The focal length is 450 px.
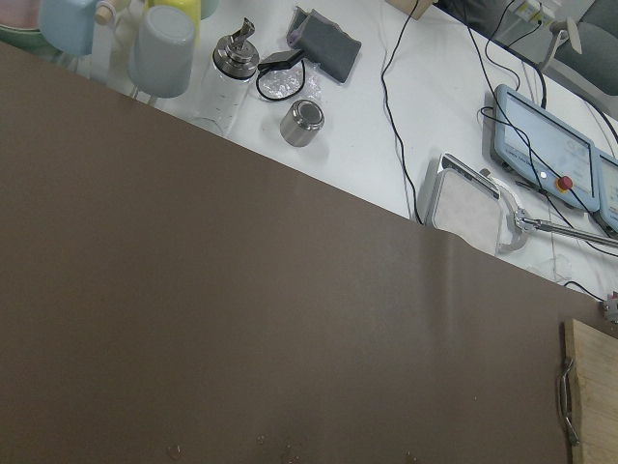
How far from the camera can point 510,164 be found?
2.977 ft

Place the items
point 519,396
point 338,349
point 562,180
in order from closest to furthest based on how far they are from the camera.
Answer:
point 338,349 < point 519,396 < point 562,180

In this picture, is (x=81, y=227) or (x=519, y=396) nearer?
(x=81, y=227)

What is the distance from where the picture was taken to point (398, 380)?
514 millimetres

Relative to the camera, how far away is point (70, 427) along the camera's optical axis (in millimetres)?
364

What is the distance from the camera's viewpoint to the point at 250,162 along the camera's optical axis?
1.756 ft

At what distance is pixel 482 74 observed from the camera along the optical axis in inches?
40.66

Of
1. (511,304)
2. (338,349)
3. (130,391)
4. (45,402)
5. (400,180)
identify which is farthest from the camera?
(400,180)

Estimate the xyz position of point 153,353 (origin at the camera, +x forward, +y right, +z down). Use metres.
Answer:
(0.412, -0.143, 0.109)

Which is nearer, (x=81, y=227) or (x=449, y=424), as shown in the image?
(x=81, y=227)

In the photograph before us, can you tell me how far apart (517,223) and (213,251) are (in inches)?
24.86

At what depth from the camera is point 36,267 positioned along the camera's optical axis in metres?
0.396

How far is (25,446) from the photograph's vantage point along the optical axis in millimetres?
346

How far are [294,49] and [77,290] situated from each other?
0.560 meters

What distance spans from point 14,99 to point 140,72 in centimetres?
13.3

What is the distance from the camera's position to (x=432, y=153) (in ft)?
2.790

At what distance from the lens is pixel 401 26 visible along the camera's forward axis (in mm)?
962

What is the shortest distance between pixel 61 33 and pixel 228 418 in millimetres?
443

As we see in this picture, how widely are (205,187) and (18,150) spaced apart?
0.178m

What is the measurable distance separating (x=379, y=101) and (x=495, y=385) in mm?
525

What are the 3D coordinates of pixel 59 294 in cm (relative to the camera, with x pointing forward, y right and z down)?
(39.6, -22.1, 5.3)

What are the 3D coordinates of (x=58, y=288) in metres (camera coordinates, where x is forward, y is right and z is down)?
(0.398, -0.223, 0.048)

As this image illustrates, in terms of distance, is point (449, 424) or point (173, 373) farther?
point (449, 424)
